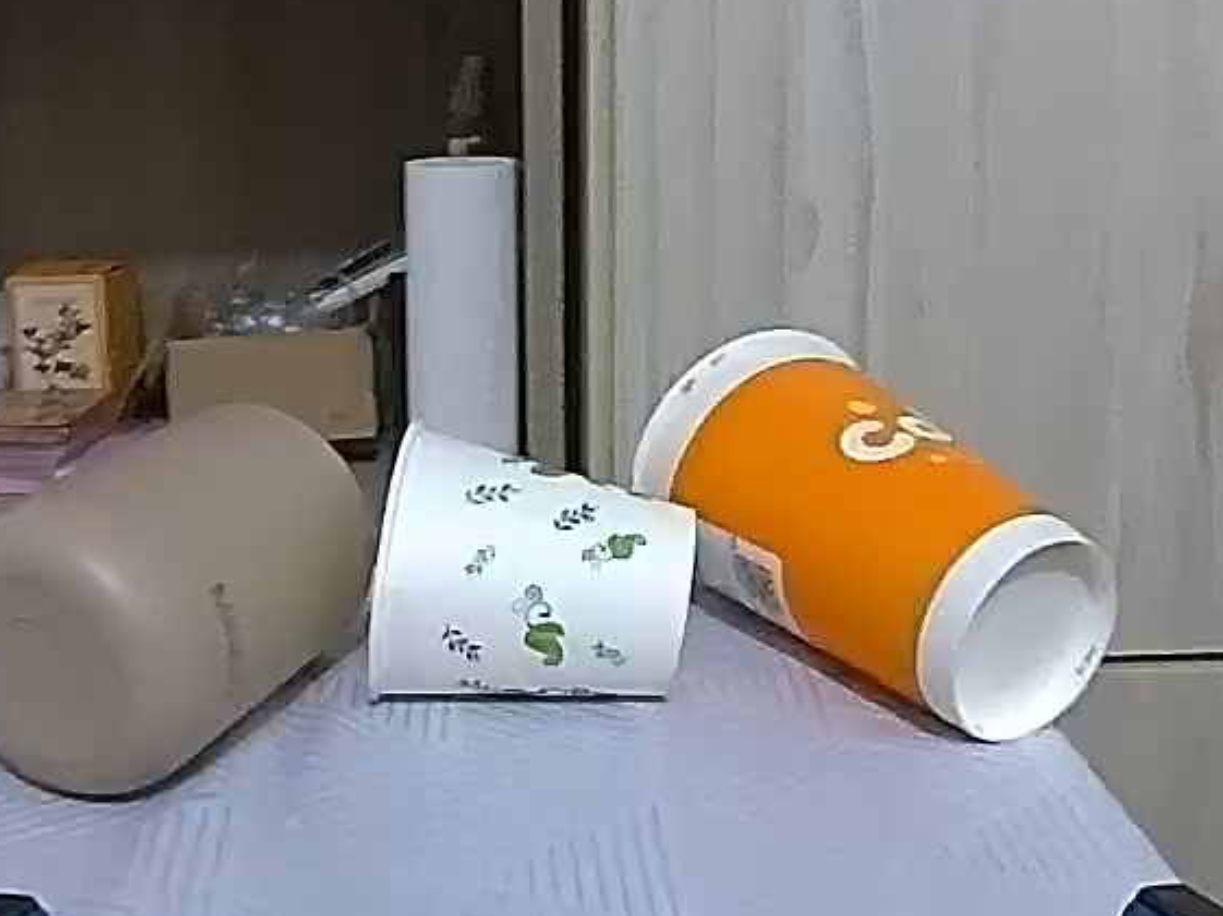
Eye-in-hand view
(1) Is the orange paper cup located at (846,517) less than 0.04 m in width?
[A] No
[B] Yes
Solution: A
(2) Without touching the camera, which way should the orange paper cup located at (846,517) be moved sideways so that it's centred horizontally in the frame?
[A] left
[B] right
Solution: A
